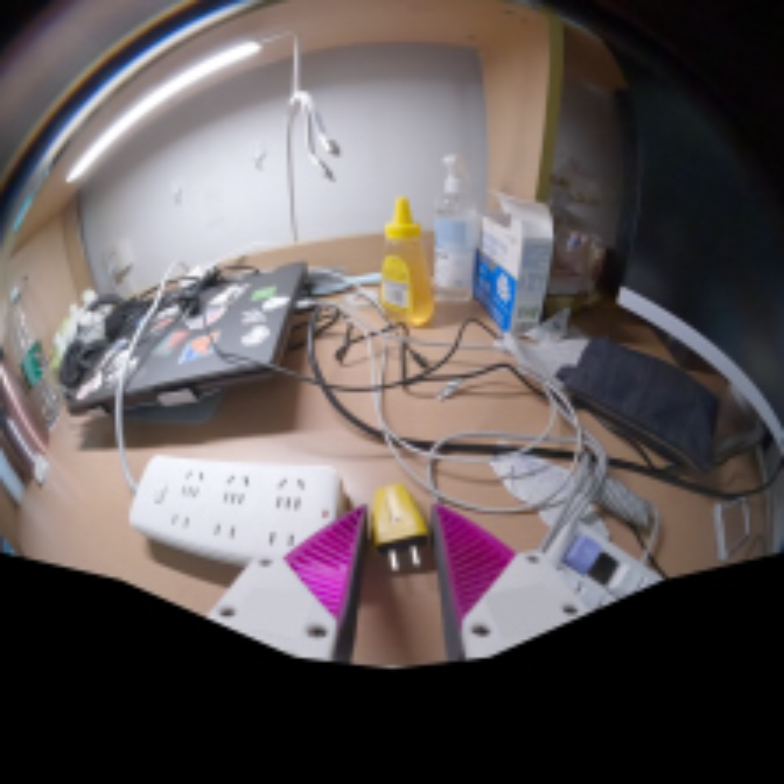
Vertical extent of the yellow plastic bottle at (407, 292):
12.6 cm
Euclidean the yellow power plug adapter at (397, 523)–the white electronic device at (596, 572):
12.2 cm
